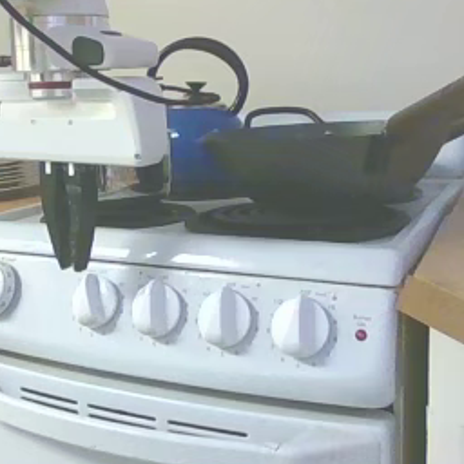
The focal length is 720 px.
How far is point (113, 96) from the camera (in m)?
0.585
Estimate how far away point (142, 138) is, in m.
0.573
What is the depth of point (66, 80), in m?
0.608
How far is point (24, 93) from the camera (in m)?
0.644
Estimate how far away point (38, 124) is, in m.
0.637
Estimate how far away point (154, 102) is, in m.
0.589
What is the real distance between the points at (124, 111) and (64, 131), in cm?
7.1
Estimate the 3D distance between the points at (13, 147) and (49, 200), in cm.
6.0
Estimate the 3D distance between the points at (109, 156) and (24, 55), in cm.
11.1
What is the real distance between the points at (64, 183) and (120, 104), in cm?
10.3
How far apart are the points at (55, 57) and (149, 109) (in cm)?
8.9
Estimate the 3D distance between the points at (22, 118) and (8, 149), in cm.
3.5
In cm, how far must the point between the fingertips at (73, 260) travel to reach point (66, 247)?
1.8
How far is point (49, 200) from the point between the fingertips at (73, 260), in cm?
5.9
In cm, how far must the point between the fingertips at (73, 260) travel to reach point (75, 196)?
6.4
